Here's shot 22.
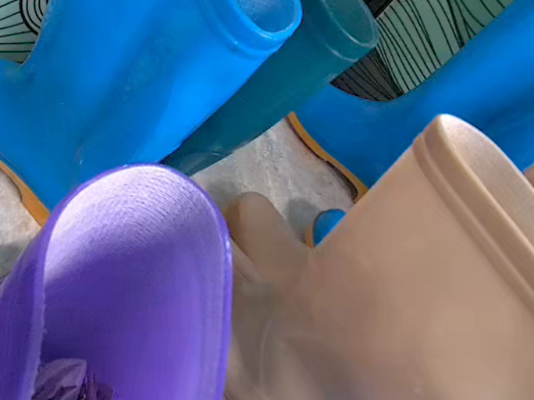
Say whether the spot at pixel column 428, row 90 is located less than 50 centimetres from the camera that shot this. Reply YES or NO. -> NO.
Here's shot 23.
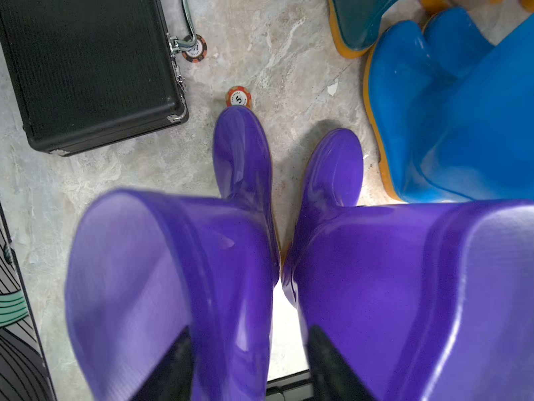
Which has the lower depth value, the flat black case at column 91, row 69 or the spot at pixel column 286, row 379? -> The flat black case at column 91, row 69.
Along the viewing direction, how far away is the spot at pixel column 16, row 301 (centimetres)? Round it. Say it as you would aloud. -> Thirty-three centimetres.
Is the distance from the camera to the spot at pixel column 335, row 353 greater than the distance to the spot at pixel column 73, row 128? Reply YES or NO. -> NO.
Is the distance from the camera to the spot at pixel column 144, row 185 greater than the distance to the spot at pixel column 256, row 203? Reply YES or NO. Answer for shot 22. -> NO.
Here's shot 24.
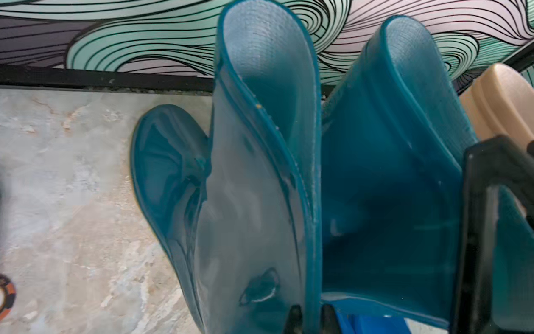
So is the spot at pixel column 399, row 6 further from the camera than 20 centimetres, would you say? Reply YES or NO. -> YES.
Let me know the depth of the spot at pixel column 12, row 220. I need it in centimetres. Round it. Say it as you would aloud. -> Thirty centimetres.
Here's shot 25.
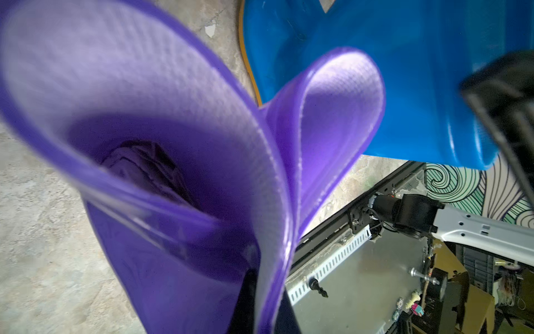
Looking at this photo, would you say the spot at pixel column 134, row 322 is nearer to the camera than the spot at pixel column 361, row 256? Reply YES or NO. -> YES.
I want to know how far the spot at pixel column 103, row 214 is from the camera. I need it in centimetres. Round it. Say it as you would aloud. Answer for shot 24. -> Thirty-three centimetres.
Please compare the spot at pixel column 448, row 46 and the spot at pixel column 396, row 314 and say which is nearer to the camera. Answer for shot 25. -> The spot at pixel column 448, row 46.
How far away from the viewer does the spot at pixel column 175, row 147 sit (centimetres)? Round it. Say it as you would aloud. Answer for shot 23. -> Thirty-five centimetres.
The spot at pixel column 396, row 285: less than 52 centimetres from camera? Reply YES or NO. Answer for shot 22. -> YES.
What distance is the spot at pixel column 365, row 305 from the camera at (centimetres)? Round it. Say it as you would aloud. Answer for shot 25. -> Fifty-six centimetres.
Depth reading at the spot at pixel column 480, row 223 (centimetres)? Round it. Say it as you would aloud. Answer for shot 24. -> Nine centimetres.
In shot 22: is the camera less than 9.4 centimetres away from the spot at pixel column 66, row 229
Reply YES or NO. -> NO.
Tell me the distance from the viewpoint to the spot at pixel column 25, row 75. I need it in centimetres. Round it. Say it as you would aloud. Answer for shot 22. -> Thirty-eight centimetres.
